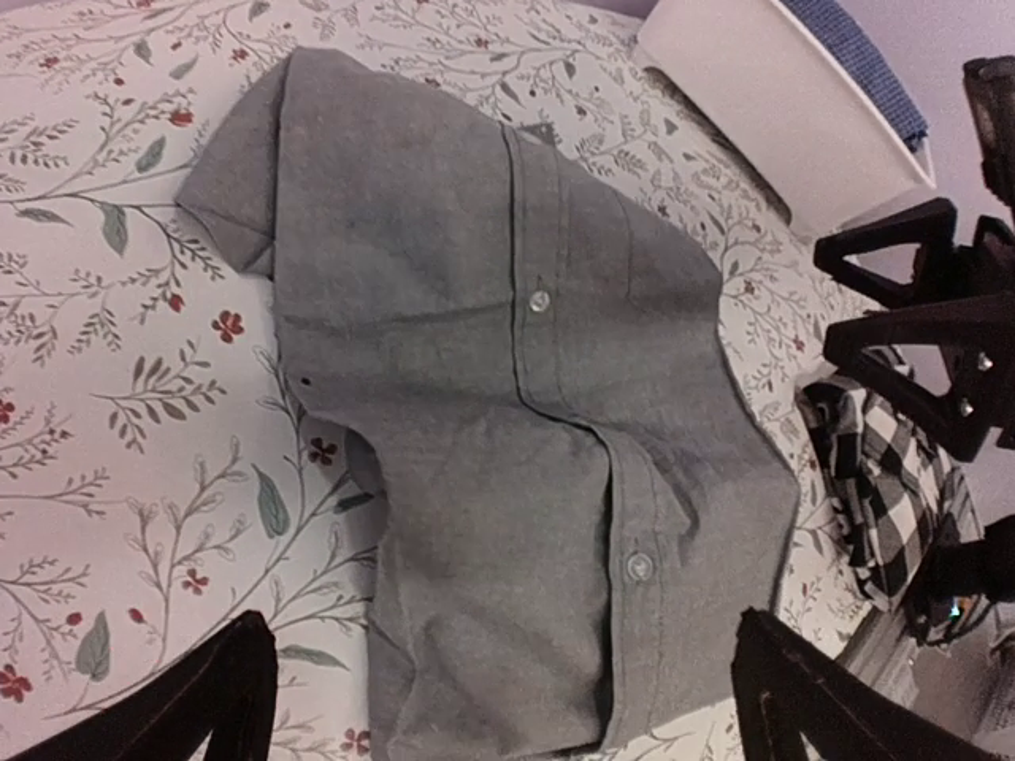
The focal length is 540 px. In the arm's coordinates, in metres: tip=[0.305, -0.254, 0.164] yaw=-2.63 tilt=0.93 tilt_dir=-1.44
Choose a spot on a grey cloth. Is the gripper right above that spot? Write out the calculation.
Grey cloth: at (484, 309)
Spot straight below the gripper: (352, 607)
Error right in the picture ≈ 0.051 m
Error up in the picture ≈ 0.149 m
Picture right, in the arm's axes = (cos(yaw), sin(yaw)) = (cos(-2.63), sin(-2.63)) = (-0.872, -0.490)
Picture up, in the arm's axes = (-sin(yaw), cos(yaw)) = (0.490, -0.872)
Move = error right × picture right + error up × picture up = 0.051 × (-0.872, -0.490) + 0.149 × (0.490, -0.872) = (0.029, -0.155) m
New position = tip + move = (0.305, -0.254) + (0.029, -0.155) = (0.334, -0.409) m
Distance to move = √(0.029² + (-0.155)²) = 0.158 m
Lined up (within 0.02 m)? 0.158 ≥ 0.02, so no
